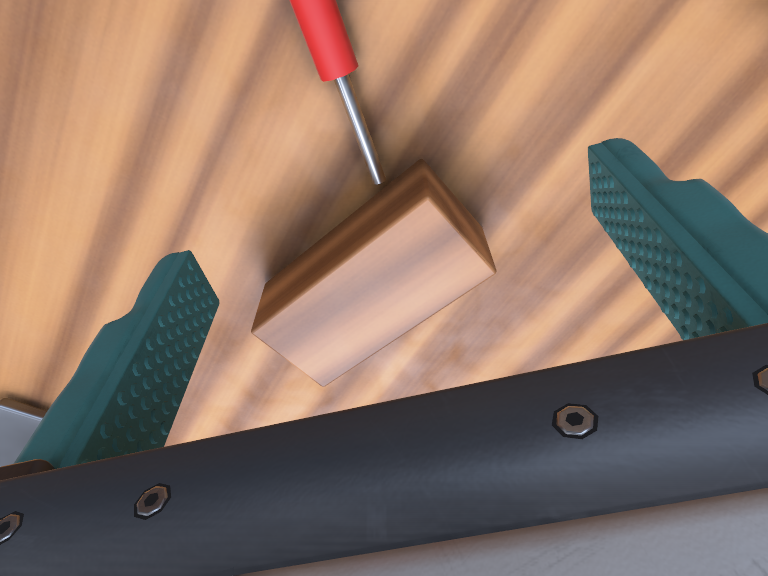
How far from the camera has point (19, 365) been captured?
1.269 ft

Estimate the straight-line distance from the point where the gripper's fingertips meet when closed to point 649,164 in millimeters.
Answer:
67

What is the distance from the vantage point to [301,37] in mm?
264

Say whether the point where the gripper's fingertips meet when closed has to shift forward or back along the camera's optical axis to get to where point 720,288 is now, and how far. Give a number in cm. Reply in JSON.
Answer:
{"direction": "back", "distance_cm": 6.6}

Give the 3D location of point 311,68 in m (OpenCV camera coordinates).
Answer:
(-0.037, -0.111, 0.272)

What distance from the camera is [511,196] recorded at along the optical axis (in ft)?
1.031

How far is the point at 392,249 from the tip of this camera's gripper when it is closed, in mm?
124

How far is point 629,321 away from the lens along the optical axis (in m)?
0.369

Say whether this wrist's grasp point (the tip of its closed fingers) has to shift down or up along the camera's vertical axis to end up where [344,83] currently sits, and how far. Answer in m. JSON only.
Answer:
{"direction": "up", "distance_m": 0.084}

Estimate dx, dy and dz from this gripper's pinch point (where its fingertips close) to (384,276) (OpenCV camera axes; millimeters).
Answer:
(-1, 10, 133)

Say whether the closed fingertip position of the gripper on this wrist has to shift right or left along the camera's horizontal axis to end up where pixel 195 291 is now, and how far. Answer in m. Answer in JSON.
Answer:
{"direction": "left", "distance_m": 0.054}

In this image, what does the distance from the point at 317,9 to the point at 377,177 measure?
87 millimetres

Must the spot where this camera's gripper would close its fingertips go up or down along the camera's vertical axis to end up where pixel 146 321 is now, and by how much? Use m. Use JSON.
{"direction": "down", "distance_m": 0.024}

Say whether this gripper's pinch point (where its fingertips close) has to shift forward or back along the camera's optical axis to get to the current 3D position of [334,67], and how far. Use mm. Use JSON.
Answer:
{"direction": "forward", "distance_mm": 102}

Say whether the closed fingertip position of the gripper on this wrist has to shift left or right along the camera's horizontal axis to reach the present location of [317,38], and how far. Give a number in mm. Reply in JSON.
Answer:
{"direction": "left", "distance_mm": 31}

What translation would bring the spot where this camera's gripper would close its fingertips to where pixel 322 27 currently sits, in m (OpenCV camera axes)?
(-0.029, -0.102, 0.092)

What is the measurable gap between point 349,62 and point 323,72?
0.044 feet

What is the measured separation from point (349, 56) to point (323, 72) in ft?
0.047

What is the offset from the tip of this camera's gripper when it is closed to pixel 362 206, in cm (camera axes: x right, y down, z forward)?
(-1.3, -3.1, 16.1)

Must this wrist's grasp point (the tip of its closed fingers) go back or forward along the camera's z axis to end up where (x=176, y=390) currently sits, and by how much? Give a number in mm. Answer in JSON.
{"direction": "back", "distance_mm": 21}
